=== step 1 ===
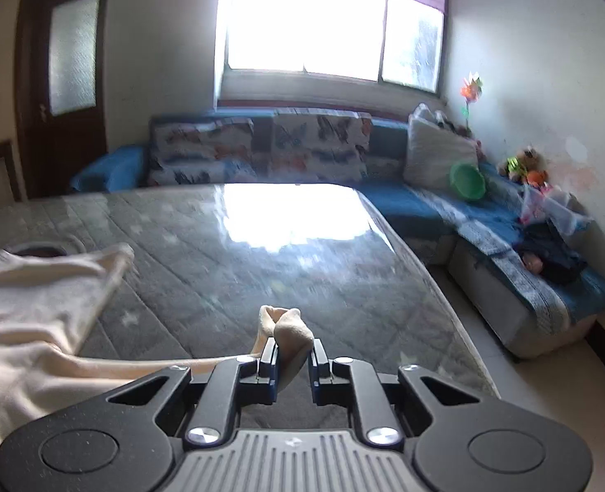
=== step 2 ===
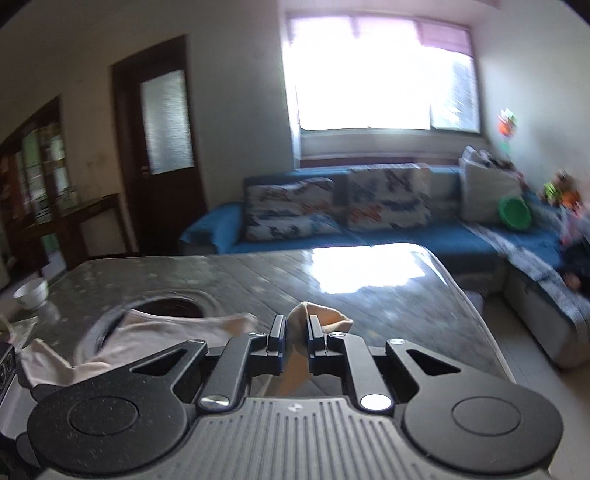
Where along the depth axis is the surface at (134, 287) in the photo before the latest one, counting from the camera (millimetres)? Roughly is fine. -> roughly 316 millimetres
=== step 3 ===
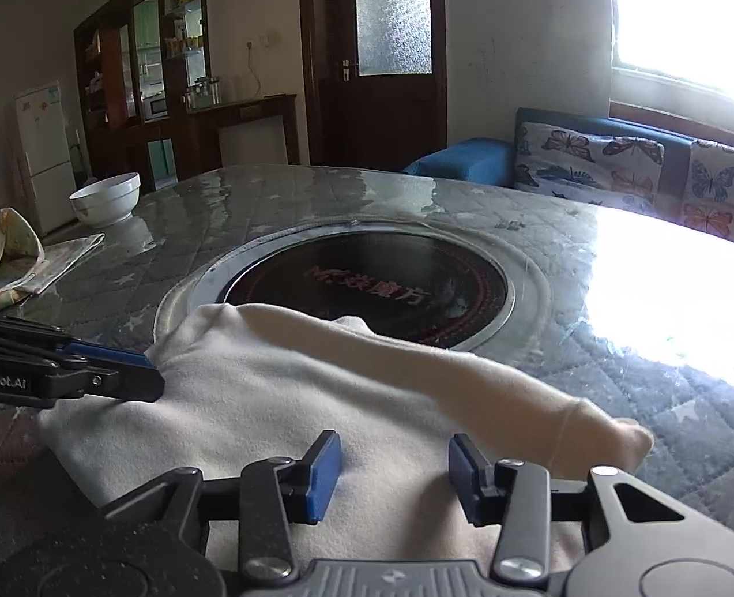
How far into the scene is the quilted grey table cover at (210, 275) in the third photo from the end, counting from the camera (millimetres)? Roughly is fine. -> roughly 349 millimetres
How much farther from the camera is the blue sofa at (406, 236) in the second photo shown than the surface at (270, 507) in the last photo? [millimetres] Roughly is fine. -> 1551 millimetres
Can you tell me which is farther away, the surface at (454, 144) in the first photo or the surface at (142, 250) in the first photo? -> the surface at (454, 144) in the first photo
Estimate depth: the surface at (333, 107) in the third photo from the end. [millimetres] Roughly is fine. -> roughly 2374 millimetres
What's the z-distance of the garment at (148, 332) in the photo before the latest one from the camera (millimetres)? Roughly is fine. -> roughly 448 millimetres
